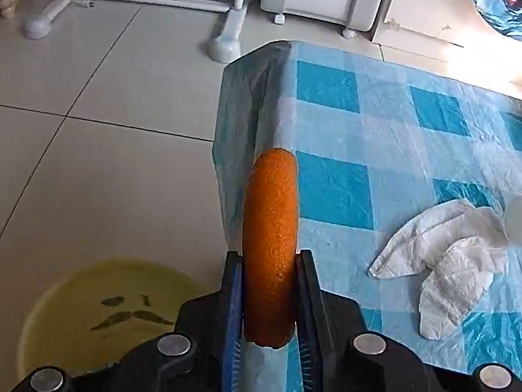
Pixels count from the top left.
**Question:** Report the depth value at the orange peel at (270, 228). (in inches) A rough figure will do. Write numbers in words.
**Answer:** Five inches

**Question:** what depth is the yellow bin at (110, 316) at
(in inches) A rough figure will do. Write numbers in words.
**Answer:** Eighteen inches

